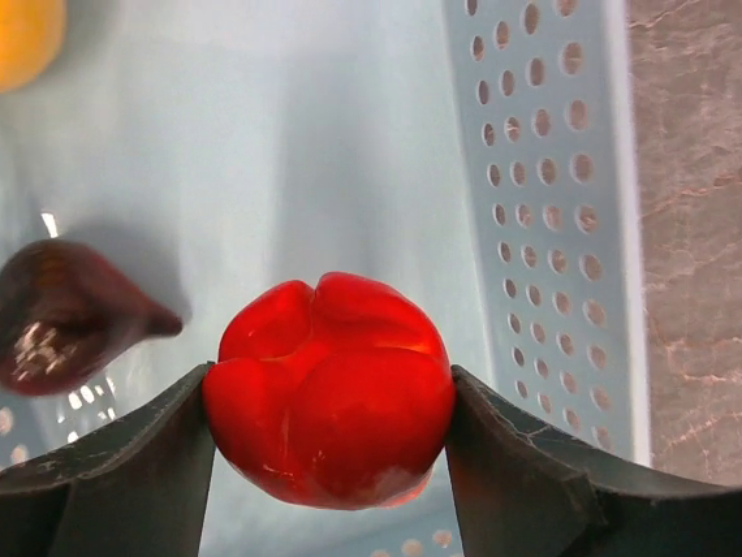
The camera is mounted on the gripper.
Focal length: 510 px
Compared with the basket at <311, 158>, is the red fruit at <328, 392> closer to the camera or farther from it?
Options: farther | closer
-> closer
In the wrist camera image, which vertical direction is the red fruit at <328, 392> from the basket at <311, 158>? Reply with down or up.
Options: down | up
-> down
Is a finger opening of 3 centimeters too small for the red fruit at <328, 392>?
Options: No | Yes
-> Yes
